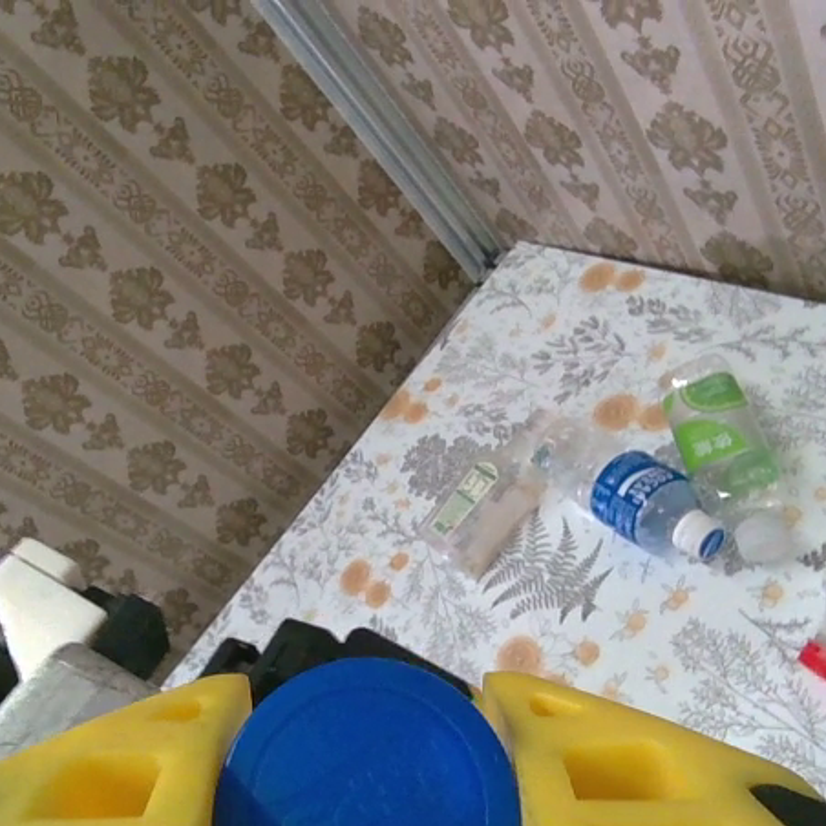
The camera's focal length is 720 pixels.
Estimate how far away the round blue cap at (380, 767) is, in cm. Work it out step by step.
Real size: about 2.8 cm
Opposite edges: (223, 767), (510, 767)
Apparent size = 510 - 223 = 287 px
Distance from the camera = focal length * real size / apparent size = 720 * 2.8 / 287 = 7.0 cm
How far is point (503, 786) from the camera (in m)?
0.068
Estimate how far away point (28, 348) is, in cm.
70.6
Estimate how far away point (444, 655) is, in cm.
62.5
